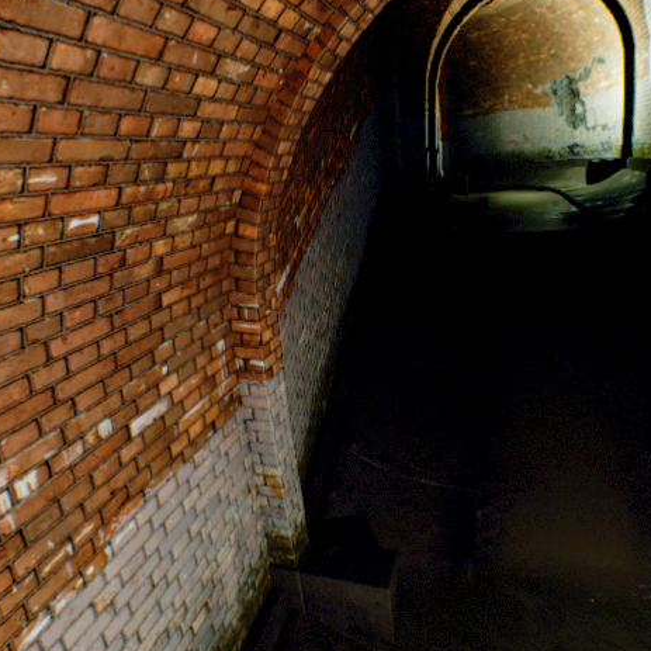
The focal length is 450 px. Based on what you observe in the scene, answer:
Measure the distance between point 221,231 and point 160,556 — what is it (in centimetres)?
177

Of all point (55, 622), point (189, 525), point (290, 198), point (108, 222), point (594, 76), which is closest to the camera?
point (108, 222)

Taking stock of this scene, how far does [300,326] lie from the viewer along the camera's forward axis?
407 centimetres

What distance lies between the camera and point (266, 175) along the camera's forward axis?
2497mm

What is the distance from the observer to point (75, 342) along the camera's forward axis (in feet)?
5.98

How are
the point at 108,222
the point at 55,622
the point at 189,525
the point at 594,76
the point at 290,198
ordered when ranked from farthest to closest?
1. the point at 594,76
2. the point at 290,198
3. the point at 189,525
4. the point at 55,622
5. the point at 108,222

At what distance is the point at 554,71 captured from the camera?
12.5 meters

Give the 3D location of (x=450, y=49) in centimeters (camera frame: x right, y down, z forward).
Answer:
(394, -867, 1358)

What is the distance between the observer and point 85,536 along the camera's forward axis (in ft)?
6.59

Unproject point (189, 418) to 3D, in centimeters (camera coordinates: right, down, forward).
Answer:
(-77, 52, 262)

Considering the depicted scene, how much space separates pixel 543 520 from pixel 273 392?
2758mm

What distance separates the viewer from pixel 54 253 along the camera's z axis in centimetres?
159

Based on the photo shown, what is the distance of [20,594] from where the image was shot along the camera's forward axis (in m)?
1.76

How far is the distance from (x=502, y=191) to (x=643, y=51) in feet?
16.1

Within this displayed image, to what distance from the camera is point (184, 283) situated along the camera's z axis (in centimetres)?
240

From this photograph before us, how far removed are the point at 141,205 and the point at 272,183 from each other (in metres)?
0.90

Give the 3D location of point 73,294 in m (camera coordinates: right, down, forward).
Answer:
(-0.95, -0.12, 1.74)

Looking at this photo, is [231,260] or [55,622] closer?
[55,622]

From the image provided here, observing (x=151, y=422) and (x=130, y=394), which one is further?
(x=151, y=422)

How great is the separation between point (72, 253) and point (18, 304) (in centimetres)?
25

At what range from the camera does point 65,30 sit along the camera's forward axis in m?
1.16

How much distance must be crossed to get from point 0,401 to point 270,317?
1.64 m

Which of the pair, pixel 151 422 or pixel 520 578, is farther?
pixel 520 578
